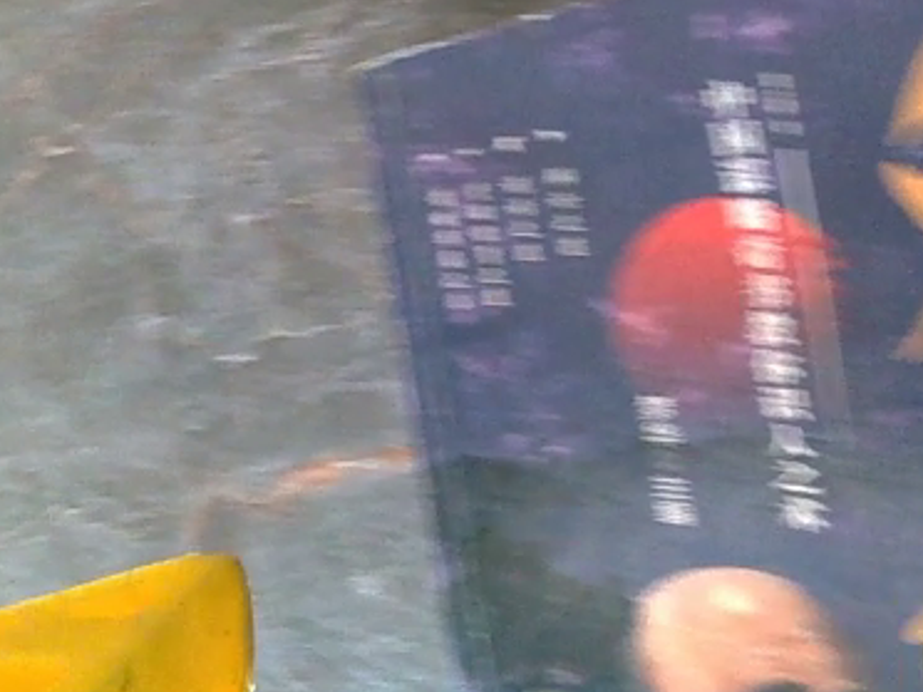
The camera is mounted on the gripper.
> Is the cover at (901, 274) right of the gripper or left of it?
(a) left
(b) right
b
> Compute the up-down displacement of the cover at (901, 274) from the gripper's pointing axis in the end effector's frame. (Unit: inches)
Up: 0.4 inches
